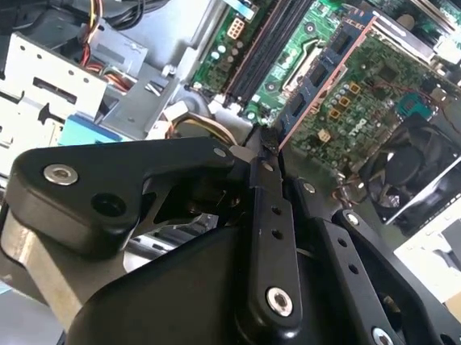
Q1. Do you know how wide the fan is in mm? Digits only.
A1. 94

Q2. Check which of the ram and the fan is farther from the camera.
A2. fan

